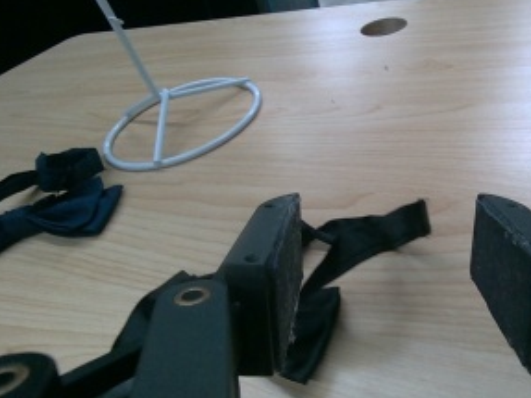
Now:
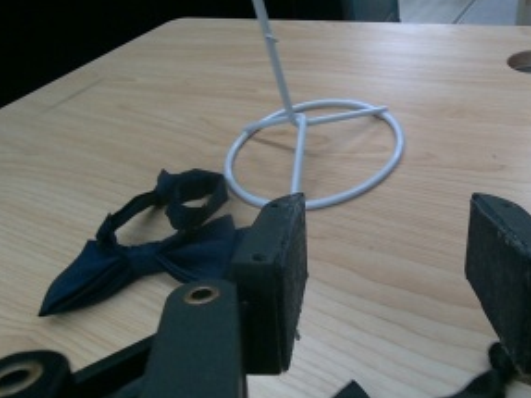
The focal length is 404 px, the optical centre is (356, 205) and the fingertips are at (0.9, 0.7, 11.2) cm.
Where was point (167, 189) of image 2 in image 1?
[43, 166]
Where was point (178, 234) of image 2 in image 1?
[48, 196]
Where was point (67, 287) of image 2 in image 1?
out of view
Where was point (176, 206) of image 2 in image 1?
[47, 175]
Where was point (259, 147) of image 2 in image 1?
[139, 127]
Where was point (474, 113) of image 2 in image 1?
[324, 73]
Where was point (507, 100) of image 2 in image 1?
[353, 59]
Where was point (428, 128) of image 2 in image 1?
[284, 89]
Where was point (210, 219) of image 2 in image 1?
[80, 183]
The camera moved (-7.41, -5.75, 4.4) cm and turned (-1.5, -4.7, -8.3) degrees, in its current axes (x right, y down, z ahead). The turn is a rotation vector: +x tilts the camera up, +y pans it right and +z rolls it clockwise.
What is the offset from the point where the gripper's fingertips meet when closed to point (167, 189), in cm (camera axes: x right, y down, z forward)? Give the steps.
Match in image 1: (43, 166)
Lens distortion: small
Corrected for the turn = (43, 166) rotated by (1.5, 4.7, 8.3) degrees = (101, 118)
Parallax in y = 118 - 189 = -71 px
Pixels from centre = 118 - 205 = -87 px
Depth = (focal length × move down - pixels from centre × move ahead) / parallax = (404 × (-5.75) - (-87) × 4.4) / (-71) = (-2323 - (-382.8)) / (-71) = -1940.2 / (-71) = 27.3 cm
Right of the camera = (x - centre x) × depth / focal length = (167 - 356) × 27.3 / 404 = -12.8 cm
Down from the camera = (y - centre y) × depth / focal length = (189 - 205) × 27.3 / 404 = -1.1 cm
From the fingertips = (right, down, depth) - fingertips = (-12.8, -1.1, 27.3) - (0.9, 0.7, 11.2) = (-13.7, -1.8, 16.1) cm
Would closing now pinch that exact spot? no
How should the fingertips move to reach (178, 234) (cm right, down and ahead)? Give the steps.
Match in image 1: (48, 196)
Lens distortion: small
Corrected for the turn = (48, 196) rotated by (1.5, 4.7, 8.3) degrees = (102, 147)
Parallax in y = 147 - 234 = -87 px
Pixels from centre = 147 - 205 = -58 px
Depth = (focal length × move down - pixels from centre × move ahead) / parallax = (404 × (-5.75) - (-58) × 4.4) / (-87) = (-2323 - (-255.2)) / (-87) = -2067.8 / (-87) = 23.8 cm
Right of the camera = (x - centre x) × depth / focal length = (178 - 356) × 23.8 / 404 = -10.5 cm
Down from the camera = (y - centre y) × depth / focal length = (234 - 205) × 23.8 / 404 = 1.7 cm
From the fingertips = (right, down, depth) - fingertips = (-10.5, 1.7, 23.8) - (0.9, 0.7, 11.2) = (-11.4, 1.0, 12.6) cm
Would closing now pinch that exact spot? no
